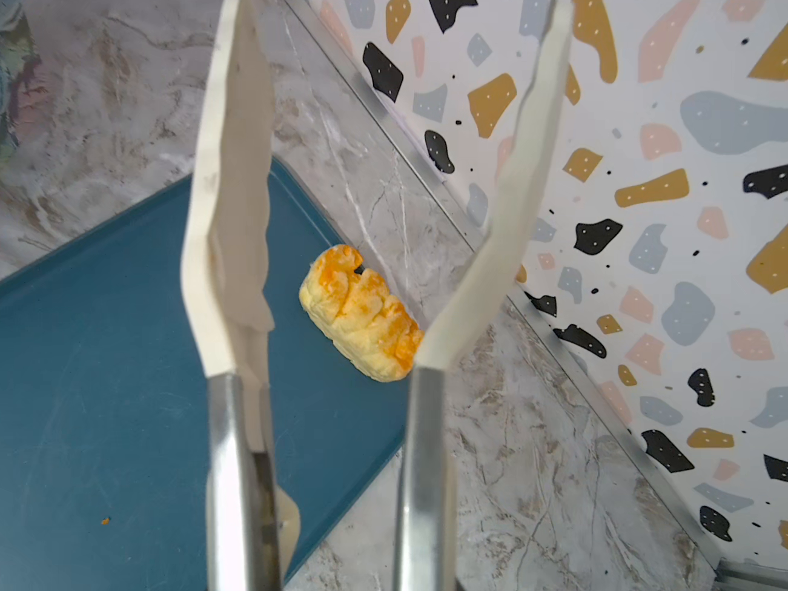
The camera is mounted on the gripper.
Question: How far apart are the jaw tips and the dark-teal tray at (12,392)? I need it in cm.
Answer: 27.1 cm

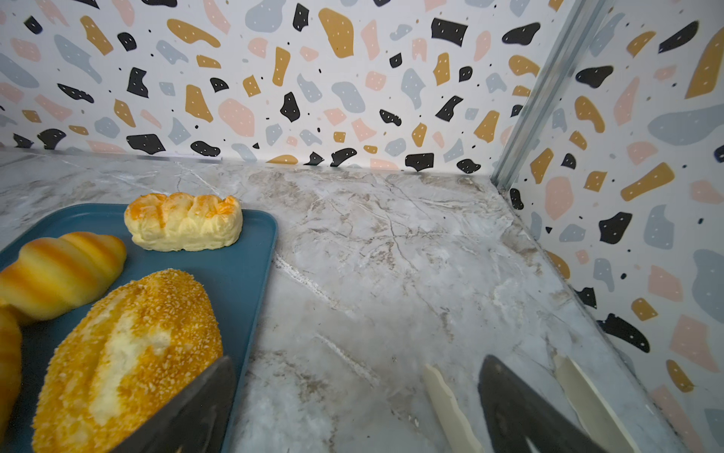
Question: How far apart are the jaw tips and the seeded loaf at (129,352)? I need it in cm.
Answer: 15.9 cm

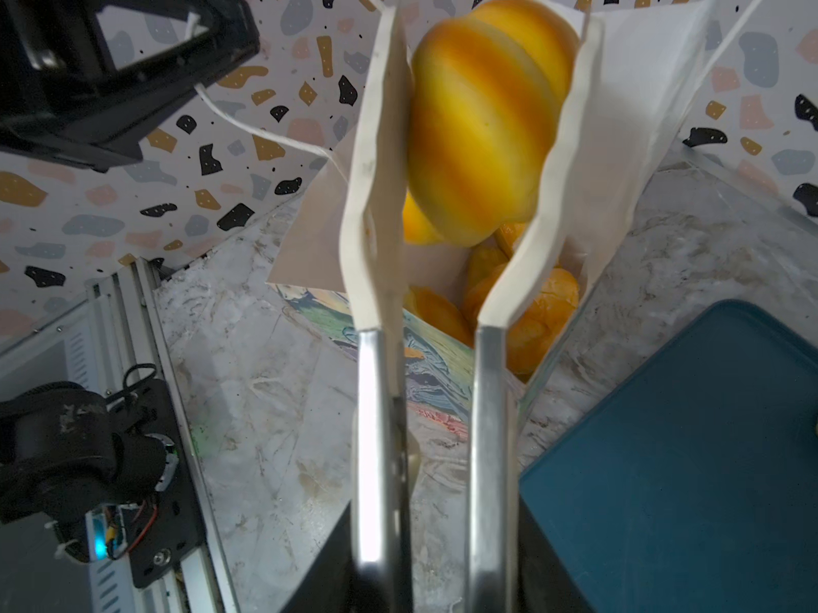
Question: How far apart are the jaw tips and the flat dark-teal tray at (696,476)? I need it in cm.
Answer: 32.5 cm

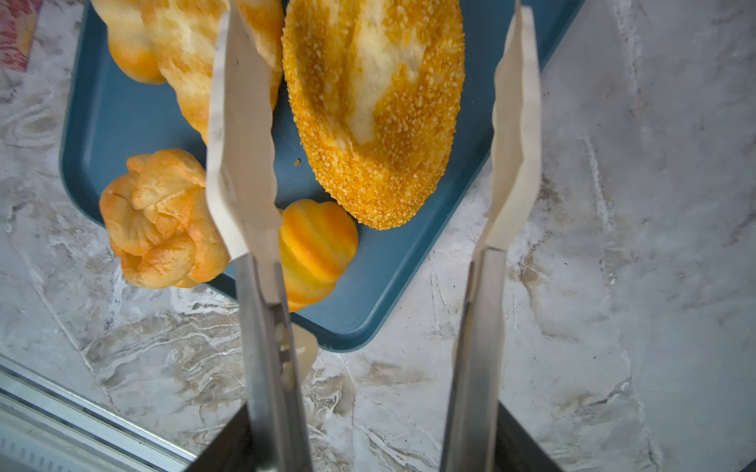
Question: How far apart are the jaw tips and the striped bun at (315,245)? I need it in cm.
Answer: 9.2 cm

